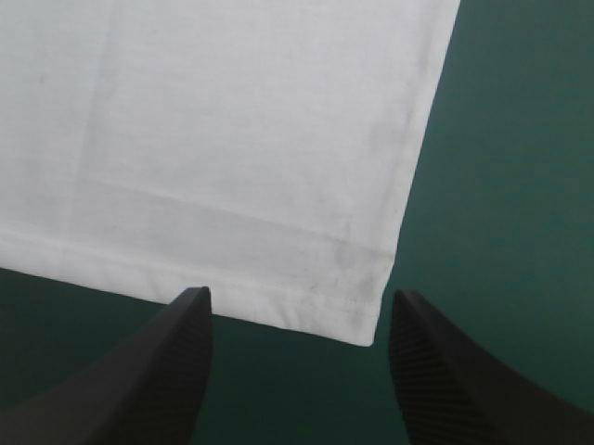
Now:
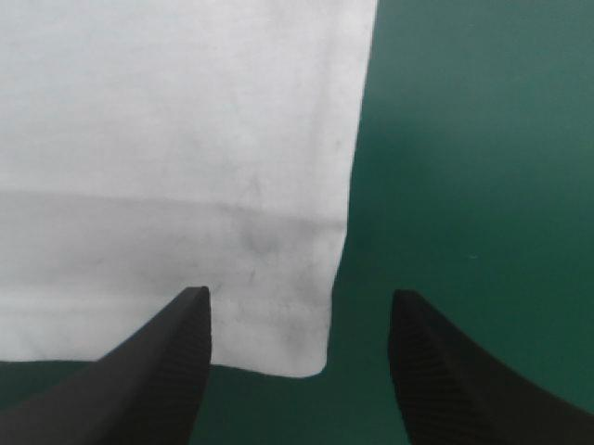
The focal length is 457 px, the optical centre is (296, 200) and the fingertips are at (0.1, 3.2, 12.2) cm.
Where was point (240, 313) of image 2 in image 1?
[327, 302]
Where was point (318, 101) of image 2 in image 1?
[387, 188]
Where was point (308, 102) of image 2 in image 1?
[382, 187]
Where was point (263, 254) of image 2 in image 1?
[345, 269]
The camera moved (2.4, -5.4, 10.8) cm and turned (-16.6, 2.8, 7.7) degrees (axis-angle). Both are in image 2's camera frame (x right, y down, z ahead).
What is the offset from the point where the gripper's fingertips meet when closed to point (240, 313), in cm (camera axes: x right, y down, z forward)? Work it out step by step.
In image 1: (327, 302)
Lens distortion: small
Corrected for the turn = (327, 302) rotated by (16.6, -2.8, -7.7) degrees = (308, 165)
Shift in y = 165 - 313 = -148 px
Pixels from centre = 165 - 200 = -35 px
Depth = (focal length * move down - pixels from centre * move ahead) / shift = (457 * (-5.4) - (-35) * 10.8) / (-148) = (-2467.8 - (-378)) / (-148) = -2089.8 / (-148) = 14.1 cm
Right of the camera = (x - centre x) * depth / focal length = (240 - 296) * 14.1 / 457 = -1.7 cm
Down from the camera = (y - centre y) * depth / focal length = (313 - 200) * 14.1 / 457 = 3.5 cm
From the fingertips = (right, down, depth) - fingertips = (-1.7, 3.5, 14.1) - (0.1, 3.2, 12.2) = (-1.8, 0.3, 1.9) cm
Between the fingers? no
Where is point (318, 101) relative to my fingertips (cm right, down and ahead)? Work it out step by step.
In image 1: (387, 188)
Lens distortion: small
Corrected for the turn = (387, 188) rotated by (16.6, -2.8, -7.7) degrees = (357, 40)
Shift in y = 40 - 101 = -61 px
Pixels from centre = 40 - 200 = -160 px
Depth = (focal length * move down - pixels from centre * move ahead) / shift = (457 * (-5.4) - (-160) * 10.8) / (-61) = (-2467.8 - (-1728)) / (-61) = -739.8 / (-61) = 12.1 cm
Right of the camera = (x - centre x) * depth / focal length = (318 - 296) * 12.1 / 457 = 0.6 cm
Down from the camera = (y - centre y) * depth / focal length = (101 - 200) * 12.1 / 457 = -2.6 cm
From the fingertips = (right, down, depth) - fingertips = (0.6, -2.6, 12.1) - (0.1, 3.2, 12.2) = (0.5, -5.8, -0.1) cm
Between the fingers? no
